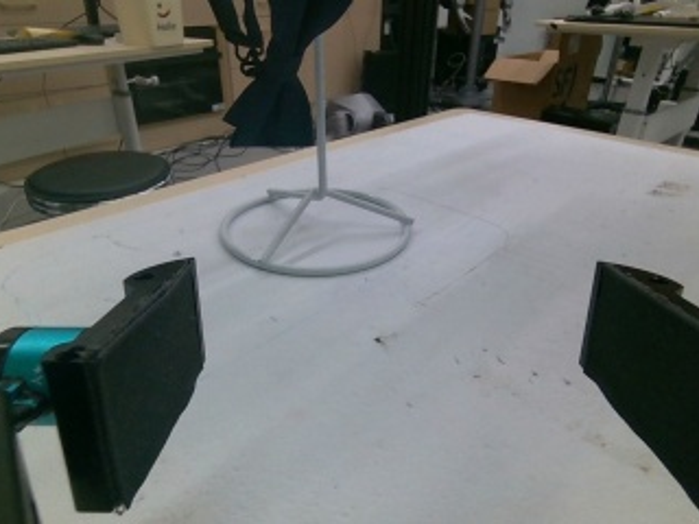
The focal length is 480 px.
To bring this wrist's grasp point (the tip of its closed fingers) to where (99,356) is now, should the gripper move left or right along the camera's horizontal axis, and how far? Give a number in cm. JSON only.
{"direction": "left", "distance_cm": 4.1}

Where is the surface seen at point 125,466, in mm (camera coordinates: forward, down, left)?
(65, 28, 31)

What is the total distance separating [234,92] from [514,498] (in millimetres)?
2854

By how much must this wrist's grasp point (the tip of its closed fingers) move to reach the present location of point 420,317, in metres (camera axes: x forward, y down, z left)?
(0.143, 0.023, -0.030)

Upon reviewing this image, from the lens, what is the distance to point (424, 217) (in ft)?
1.211

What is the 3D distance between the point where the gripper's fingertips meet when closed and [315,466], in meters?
0.095

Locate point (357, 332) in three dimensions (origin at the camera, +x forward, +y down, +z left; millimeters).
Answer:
(245, 37, -4)

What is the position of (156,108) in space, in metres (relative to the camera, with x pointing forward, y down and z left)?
(2.486, -0.813, 1.021)

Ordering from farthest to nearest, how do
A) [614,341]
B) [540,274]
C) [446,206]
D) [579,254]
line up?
[446,206] > [579,254] > [540,274] > [614,341]

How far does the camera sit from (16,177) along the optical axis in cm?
206.8

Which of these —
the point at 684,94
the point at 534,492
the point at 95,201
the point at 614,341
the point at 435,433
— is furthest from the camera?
the point at 684,94

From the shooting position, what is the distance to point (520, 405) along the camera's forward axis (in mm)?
204

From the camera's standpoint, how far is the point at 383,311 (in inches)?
10.30

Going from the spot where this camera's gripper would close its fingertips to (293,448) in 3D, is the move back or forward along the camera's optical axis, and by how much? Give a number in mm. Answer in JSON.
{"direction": "forward", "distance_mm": 69}

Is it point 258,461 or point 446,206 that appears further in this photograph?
point 446,206

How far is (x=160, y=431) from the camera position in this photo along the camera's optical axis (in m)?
0.076

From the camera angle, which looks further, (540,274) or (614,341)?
(540,274)

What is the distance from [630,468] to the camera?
0.582 ft

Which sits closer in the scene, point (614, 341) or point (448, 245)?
point (614, 341)

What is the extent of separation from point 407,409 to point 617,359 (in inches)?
4.89

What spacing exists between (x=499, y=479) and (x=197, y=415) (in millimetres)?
121

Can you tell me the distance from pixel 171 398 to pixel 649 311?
0.268 ft

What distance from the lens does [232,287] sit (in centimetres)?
27.9

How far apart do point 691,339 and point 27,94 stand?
2.540 m

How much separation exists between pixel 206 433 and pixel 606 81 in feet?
13.042

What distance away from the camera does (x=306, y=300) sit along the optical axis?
270 mm

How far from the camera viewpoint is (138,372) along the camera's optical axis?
7.0 centimetres
